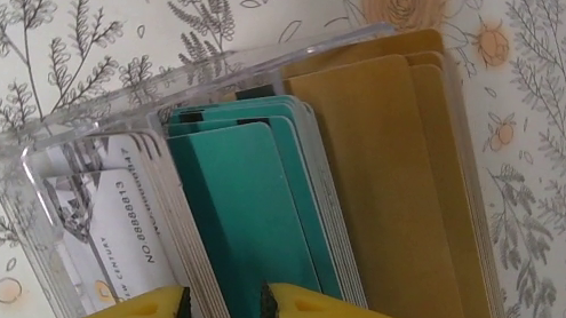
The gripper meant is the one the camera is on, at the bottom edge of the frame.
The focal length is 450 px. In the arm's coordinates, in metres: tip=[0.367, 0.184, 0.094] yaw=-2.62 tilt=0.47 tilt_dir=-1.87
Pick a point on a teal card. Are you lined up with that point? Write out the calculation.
Teal card: pixel (237, 190)
Where the gripper would land: (192, 261)
Offset right in the picture ≈ 0.014 m
Offset up in the picture ≈ 0.017 m
Picture right, in the arm's axes = (cos(yaw), sin(yaw)) = (cos(-2.62), sin(-2.62)) = (-0.867, -0.498)
Picture up, in the arm's axes = (-sin(yaw), cos(yaw)) = (0.498, -0.867)
Move = offset right × picture right + offset up × picture up = 0.014 × (-0.867, -0.498) + 0.017 × (0.498, -0.867) = (-0.004, -0.022) m
New position = tip + move = (0.367, 0.184) + (-0.004, -0.022) = (0.363, 0.162) m
Length of the move = √((-0.004)² + (-0.022)²) = 0.022 m
Lined up (within 0.02 m)? 0.022 ≥ 0.02, so no
